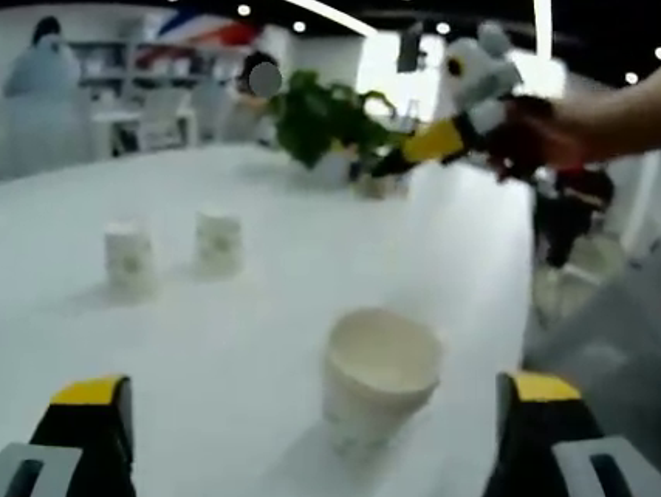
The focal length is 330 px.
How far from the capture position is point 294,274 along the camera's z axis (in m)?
0.441

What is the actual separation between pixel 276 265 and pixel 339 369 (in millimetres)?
299

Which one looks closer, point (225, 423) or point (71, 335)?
point (225, 423)

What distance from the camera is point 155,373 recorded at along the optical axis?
0.246 metres

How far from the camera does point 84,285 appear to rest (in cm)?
32.4

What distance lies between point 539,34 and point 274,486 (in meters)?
5.101

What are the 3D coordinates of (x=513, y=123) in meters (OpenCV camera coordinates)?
(0.169, -0.112, 0.254)

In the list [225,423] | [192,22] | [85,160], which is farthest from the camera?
[192,22]

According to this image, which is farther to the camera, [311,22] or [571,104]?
[311,22]

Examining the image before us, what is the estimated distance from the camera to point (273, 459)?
201 mm

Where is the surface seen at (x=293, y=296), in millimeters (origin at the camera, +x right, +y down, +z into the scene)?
(-44, 58, 394)

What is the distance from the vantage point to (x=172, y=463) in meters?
0.176

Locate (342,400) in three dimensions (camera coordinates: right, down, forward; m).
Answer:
(0.008, 0.088, 0.178)

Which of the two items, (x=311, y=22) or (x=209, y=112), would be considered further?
(x=311, y=22)

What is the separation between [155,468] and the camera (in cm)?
16.8

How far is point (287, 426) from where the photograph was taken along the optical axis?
230 mm

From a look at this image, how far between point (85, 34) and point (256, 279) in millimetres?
5098

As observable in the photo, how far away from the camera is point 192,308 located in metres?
0.338

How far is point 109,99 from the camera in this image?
3636 mm

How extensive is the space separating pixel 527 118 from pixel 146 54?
545.6 cm

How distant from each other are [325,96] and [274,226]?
0.379m

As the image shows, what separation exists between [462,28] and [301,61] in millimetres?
3273

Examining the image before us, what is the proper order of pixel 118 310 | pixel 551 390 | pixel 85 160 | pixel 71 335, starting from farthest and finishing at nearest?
pixel 85 160, pixel 118 310, pixel 71 335, pixel 551 390
